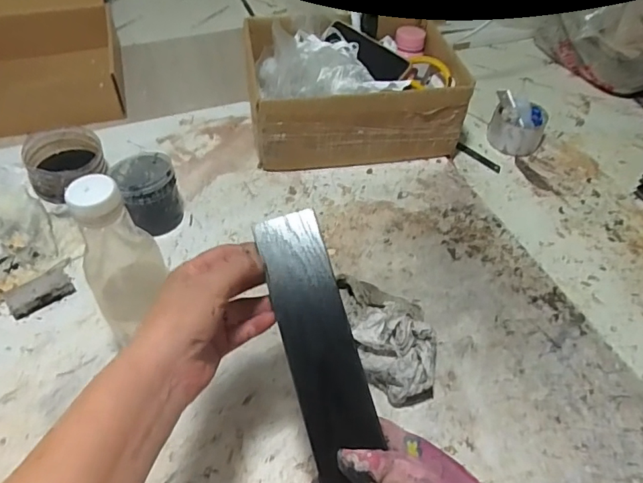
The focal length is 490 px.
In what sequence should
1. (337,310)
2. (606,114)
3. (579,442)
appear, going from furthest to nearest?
(606,114) → (579,442) → (337,310)

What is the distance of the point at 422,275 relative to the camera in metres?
0.63

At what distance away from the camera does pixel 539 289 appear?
0.62 metres

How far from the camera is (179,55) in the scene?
3.314 ft

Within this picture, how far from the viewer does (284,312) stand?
35.7 centimetres

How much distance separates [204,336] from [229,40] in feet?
2.99

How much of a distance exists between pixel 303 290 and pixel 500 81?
2.692 feet

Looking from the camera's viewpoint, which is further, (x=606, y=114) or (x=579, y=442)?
(x=606, y=114)

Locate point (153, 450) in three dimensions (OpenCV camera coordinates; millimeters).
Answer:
(-96, 119, 279)

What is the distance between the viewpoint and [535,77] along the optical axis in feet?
3.32

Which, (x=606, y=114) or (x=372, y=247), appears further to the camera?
(x=606, y=114)

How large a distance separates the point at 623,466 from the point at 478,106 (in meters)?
0.66

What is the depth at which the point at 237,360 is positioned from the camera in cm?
54.9

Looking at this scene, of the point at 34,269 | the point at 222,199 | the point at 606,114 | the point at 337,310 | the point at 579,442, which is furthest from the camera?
the point at 606,114

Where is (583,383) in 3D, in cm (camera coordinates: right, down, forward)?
(28.7, 15.5, 53.3)

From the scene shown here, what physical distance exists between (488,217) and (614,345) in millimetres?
230

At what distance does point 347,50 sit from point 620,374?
574 millimetres

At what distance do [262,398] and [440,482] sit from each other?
0.846ft

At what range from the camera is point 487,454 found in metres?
0.48

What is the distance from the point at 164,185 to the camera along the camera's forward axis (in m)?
0.62

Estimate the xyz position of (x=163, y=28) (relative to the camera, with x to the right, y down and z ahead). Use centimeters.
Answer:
(-35.1, -47.2, 108.4)

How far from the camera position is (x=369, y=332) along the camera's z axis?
1.598 ft

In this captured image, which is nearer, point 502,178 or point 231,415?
point 231,415
